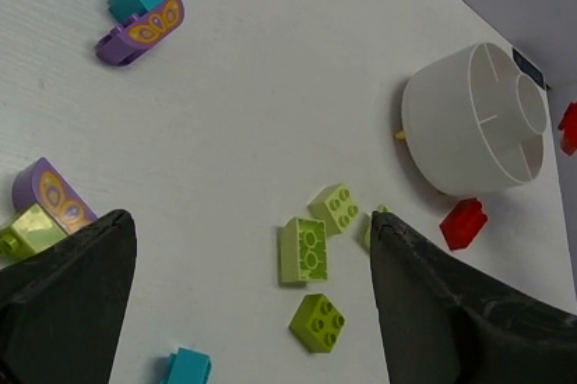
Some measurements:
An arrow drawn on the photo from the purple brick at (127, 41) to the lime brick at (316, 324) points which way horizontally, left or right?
Right
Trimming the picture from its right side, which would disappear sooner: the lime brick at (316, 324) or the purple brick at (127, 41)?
The lime brick
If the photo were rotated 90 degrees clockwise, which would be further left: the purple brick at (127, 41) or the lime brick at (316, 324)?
The lime brick
